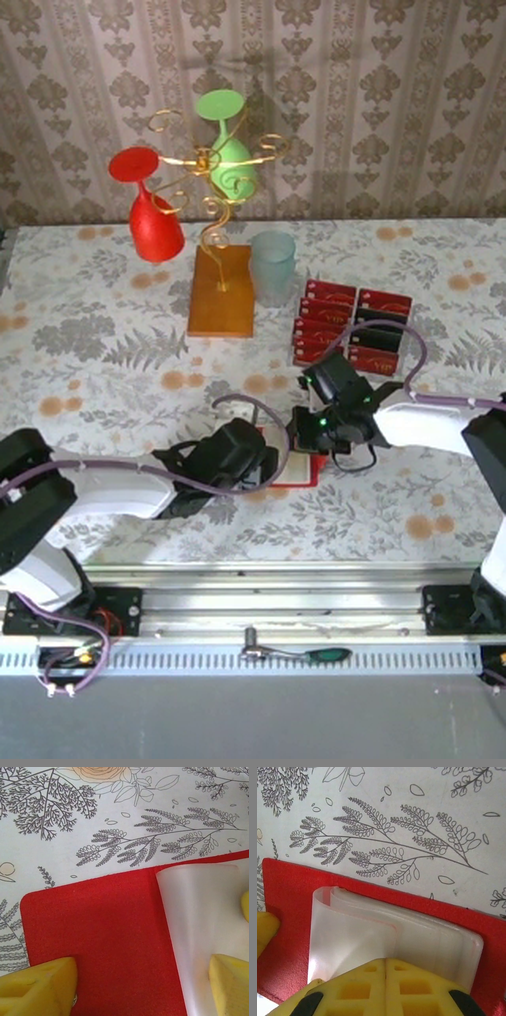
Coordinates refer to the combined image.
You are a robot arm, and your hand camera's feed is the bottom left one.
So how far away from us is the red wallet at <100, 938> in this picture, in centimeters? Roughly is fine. 10 cm.
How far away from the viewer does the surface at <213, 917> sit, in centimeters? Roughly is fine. 10 cm.
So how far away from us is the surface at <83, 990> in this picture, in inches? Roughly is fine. 4 in.
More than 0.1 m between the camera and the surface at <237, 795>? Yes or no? Yes.
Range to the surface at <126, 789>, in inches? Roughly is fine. 5 in.
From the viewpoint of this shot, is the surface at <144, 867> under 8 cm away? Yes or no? No.
